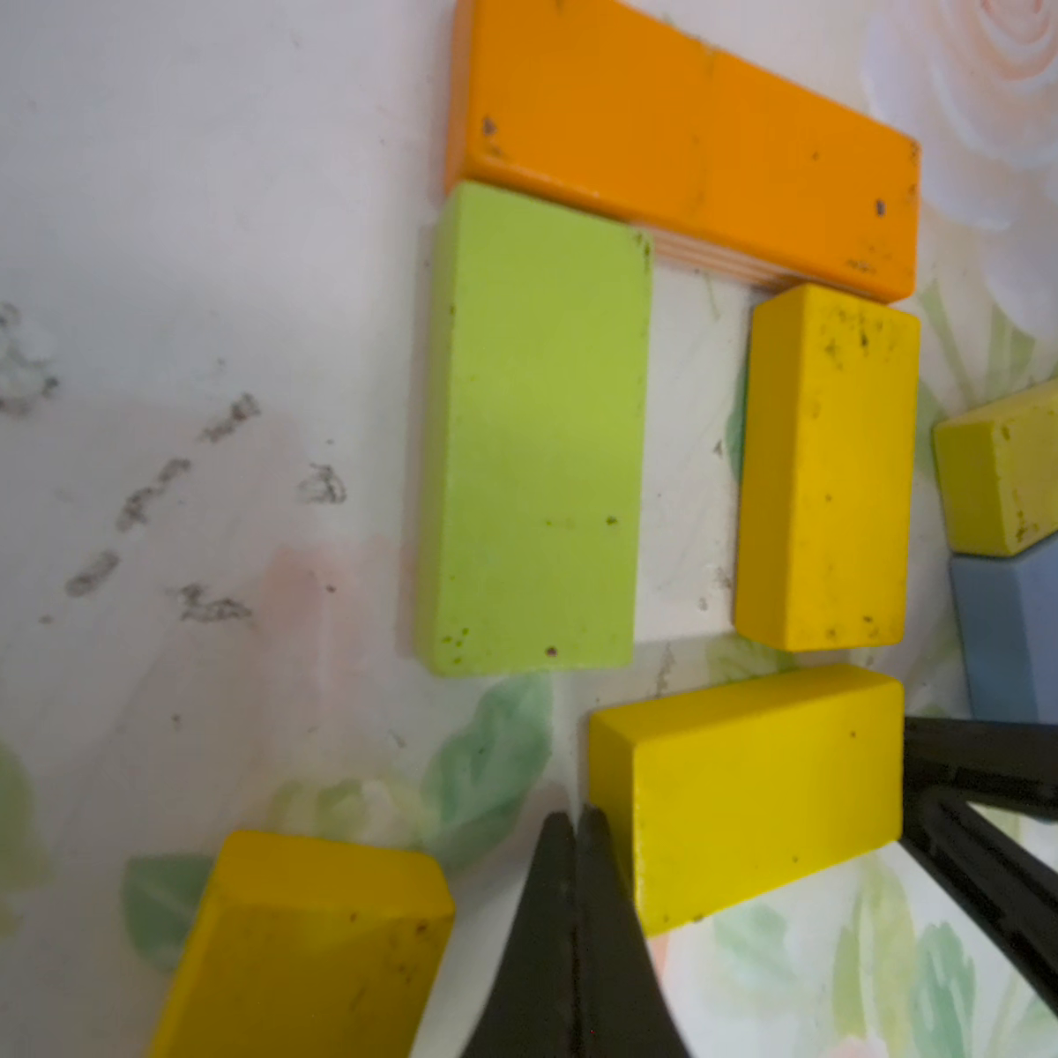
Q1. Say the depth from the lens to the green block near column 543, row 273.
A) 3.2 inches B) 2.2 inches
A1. A

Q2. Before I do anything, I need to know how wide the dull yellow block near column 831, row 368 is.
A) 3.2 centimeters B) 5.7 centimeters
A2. A

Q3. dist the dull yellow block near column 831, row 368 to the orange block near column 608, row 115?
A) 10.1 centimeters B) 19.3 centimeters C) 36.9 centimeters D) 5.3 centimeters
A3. D

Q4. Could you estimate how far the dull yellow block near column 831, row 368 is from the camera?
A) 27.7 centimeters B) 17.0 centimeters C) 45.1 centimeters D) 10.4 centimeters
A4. D

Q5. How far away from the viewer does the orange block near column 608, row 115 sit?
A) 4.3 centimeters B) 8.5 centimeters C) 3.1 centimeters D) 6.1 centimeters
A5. B

